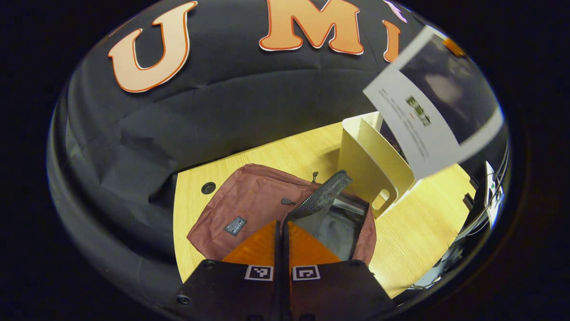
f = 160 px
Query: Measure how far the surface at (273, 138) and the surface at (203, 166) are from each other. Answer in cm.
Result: 30.5 centimeters
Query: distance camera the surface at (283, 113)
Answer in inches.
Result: 19.9 inches
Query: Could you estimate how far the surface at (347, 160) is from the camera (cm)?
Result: 41.1 centimeters
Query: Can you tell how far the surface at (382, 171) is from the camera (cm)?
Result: 28.5 centimeters
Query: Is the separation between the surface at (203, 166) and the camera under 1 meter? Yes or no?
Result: yes
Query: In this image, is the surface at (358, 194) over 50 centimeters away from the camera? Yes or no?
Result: no
